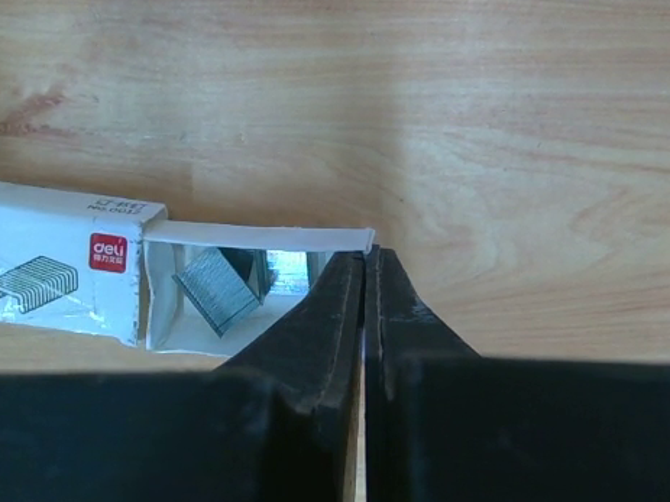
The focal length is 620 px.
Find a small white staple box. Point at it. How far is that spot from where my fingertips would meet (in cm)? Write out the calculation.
Where the fingertips would meet: at (337, 267), depth ≈ 14.9 cm
Small white staple box: at (29, 256), depth ≈ 14.0 cm
Forward = object depth − fingertip depth = 14.0 − 14.9 = -0.9 cm
Right of the fingertips ≈ -7.0 cm
Down from the fingertips ≈ -0.3 cm
Total distance = √(forward² + right² + down²) = √((-0.9)² + (-7.0)² + (-0.3)²) = 7.1 cm
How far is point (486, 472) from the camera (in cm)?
3.1
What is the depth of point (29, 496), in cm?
3.0
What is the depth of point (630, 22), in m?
0.148
